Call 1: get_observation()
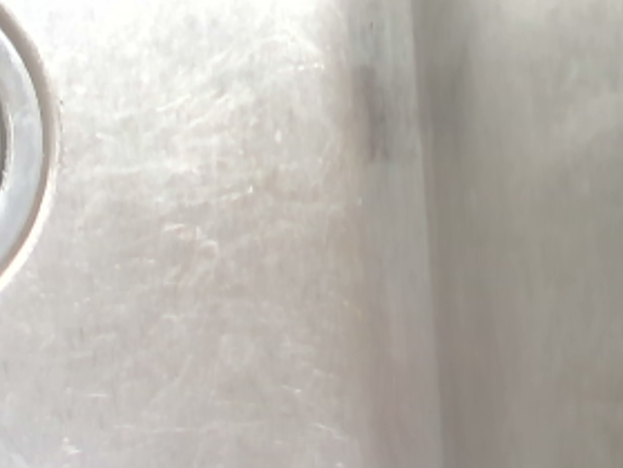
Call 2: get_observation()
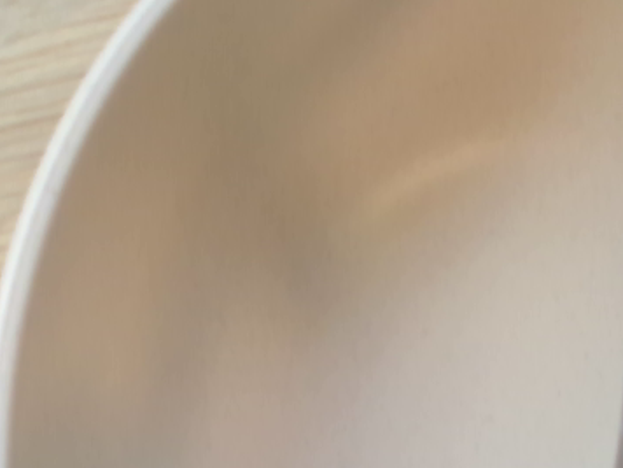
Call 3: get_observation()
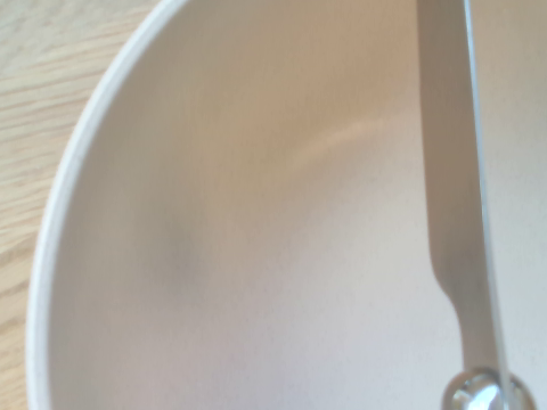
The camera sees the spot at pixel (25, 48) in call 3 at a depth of 20.6 centimetres.
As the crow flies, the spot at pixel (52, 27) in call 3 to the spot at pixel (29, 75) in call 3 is 1.7 centimetres.
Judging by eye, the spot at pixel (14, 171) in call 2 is 21.6 centimetres from the camera.
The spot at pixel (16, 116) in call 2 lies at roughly 21.8 centimetres from the camera.
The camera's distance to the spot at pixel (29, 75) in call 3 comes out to 20.5 centimetres.
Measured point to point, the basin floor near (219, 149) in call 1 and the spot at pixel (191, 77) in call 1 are 2.3 centimetres apart.
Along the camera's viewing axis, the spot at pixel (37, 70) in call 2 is 22.0 centimetres out.
